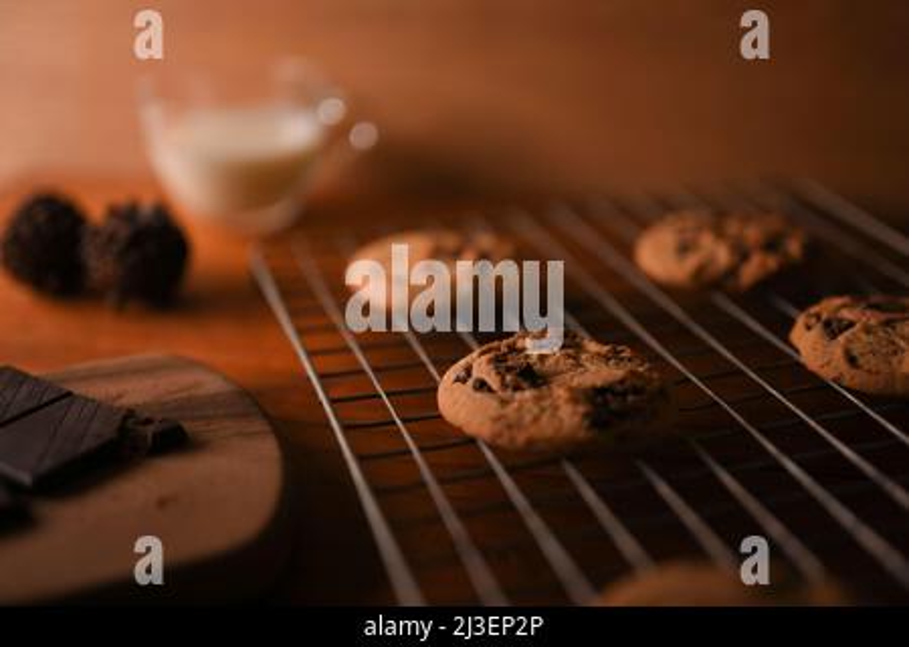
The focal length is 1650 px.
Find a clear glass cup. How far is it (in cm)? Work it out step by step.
Pixel: (245, 140)
Endpoints: (146, 144), (376, 134)
Size in pixels = sqrt((376 - 146)^2 + (144 - 134)^2) = 230 px
Physical size ≈ 9.6 cm
Depth = focal length * physical size / size in pixels = 1650 * 9.6 / 230 = 68.9 cm
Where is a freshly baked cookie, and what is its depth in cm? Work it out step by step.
Pixel: (716, 589)
Endpoints: (607, 587), (847, 597)
Size in pixels = sqrt((847 - 607)^2 + (597 - 587)^2) = 240 px
Physical size ≈ 5.9 cm
Depth = focal length * physical size / size in pixels = 1650 * 5.9 / 240 = 40.6 cm
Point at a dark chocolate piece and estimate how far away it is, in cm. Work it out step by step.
Pixel: (150, 435)
Endpoints: (122, 435), (184, 433)
Size in pixels = sqrt((184 - 122)^2 + (435 - 433)^2) = 62 px
Physical size ≈ 1.8 cm
Depth = focal length * physical size / size in pixels = 1650 * 1.8 / 62 = 47.9 cm
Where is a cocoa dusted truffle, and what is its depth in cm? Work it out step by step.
Pixel: (136, 253)
Endpoints: (106, 219), (174, 296)
Size in pixels = sqrt((174 - 106)^2 + (296 - 219)^2) = 103 px
Physical size ≈ 3.7 cm
Depth = focal length * physical size / size in pixels = 1650 * 3.7 / 103 = 59.3 cm
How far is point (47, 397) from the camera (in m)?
0.482
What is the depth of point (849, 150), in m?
0.764
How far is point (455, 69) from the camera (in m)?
0.742
